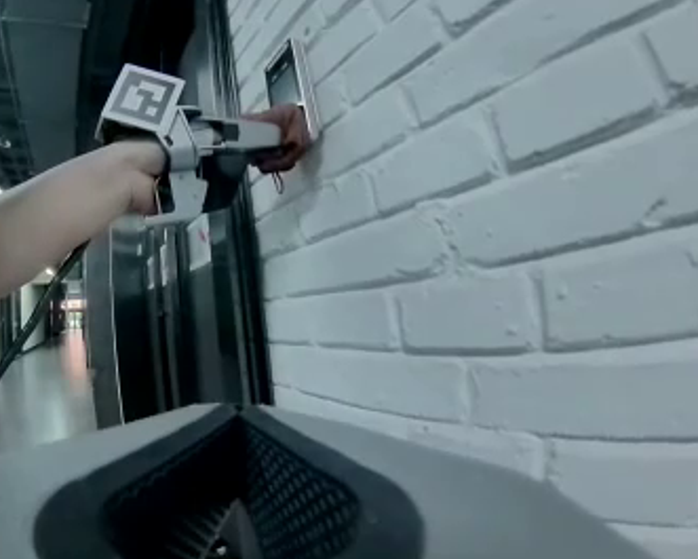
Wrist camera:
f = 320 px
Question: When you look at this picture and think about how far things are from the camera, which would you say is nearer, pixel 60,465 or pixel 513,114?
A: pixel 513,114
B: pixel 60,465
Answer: B: pixel 60,465

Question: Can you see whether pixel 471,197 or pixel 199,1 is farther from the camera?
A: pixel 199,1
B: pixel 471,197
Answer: A: pixel 199,1

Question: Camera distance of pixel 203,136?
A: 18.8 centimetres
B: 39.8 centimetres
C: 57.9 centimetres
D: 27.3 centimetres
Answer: D: 27.3 centimetres

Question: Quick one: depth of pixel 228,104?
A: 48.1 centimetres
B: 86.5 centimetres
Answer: A: 48.1 centimetres

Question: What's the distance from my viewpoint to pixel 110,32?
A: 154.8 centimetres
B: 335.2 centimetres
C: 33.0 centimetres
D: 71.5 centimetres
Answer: A: 154.8 centimetres

